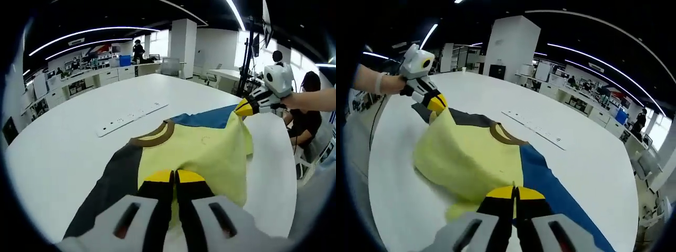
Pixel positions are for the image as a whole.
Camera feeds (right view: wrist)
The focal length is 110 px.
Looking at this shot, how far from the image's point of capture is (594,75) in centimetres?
429.1

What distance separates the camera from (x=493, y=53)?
234.0 centimetres

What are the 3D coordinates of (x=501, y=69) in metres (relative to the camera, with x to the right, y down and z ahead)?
(-0.266, -1.502, 2.241)

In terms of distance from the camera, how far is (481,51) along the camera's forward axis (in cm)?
269.0

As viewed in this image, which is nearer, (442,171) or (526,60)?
(442,171)

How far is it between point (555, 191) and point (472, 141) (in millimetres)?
227

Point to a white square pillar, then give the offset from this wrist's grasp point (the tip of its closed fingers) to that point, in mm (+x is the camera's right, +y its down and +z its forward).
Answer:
(510, 48), offset (-87, -2137, 1965)

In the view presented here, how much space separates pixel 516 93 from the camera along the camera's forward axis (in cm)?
73.9

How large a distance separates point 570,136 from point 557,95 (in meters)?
1.895

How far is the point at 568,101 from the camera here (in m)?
3.941

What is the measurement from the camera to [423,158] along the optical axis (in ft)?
0.464

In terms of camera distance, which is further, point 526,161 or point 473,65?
point 473,65

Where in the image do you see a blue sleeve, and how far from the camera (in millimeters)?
(560, 194), 194 millimeters

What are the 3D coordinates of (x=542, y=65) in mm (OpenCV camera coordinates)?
(604, -1418, 1899)

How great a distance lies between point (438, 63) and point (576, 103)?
666.8 centimetres

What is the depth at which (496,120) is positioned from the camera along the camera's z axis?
0.384 metres

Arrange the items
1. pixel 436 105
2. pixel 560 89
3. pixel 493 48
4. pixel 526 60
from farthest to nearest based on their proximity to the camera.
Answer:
pixel 526 60, pixel 493 48, pixel 560 89, pixel 436 105

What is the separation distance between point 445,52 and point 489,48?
345.8 cm

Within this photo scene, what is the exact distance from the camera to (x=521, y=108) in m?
0.517
